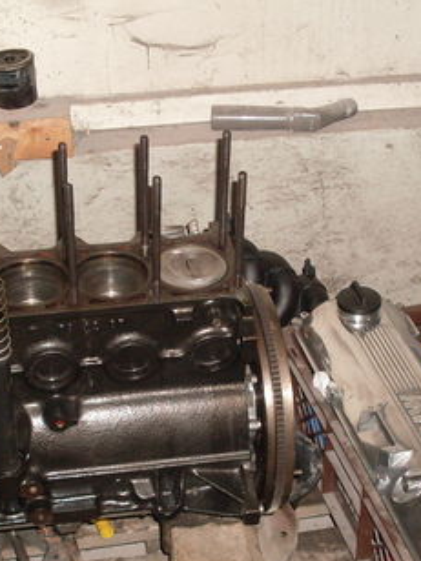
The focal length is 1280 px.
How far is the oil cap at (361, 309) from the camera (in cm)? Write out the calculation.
Edges: (358, 281), (358, 332)
Real span: about 7.4 cm
Apparent span = 332 - 281 = 51 px
Distance from the camera = focal length * real span / apparent span = 1280 * 7.4 / 51 = 185.7 cm
